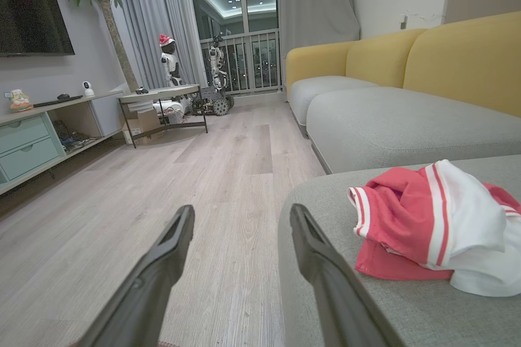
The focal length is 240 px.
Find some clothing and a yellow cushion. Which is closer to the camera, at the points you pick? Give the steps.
Clothing: at (443, 222), depth ≈ 24.3 cm
Yellow cushion: at (479, 58), depth ≈ 96.1 cm
Comparison: 24.3 < 96.1
Answer: clothing
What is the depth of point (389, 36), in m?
1.767
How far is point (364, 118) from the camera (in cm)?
93.0
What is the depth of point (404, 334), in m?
0.230
